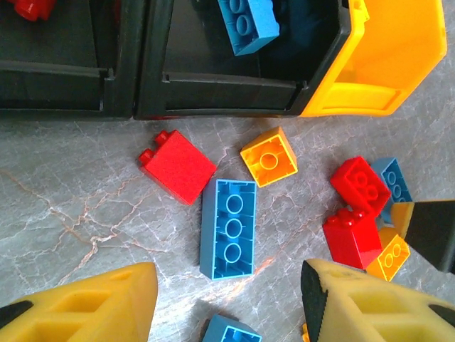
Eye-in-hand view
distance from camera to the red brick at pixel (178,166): 17.5 cm
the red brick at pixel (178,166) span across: 4.0 cm
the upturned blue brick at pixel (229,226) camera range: 19.2 cm
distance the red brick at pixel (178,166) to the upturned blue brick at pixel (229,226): 5.4 cm
